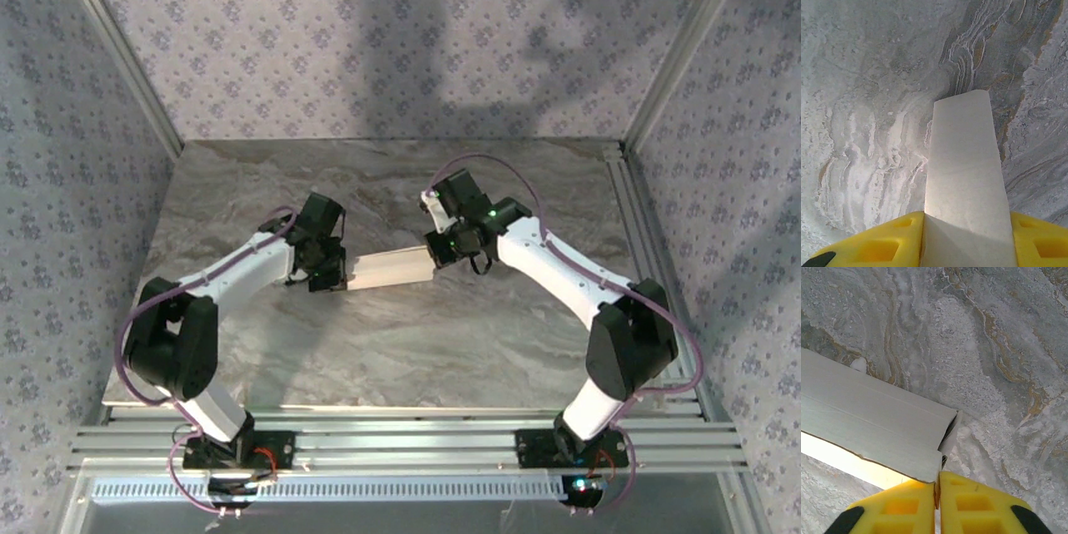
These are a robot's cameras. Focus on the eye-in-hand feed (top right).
(1) Please report the distance between the fingertips and the box at (965, 164). A rough figure will do.
Solution: Roughly 1 inch
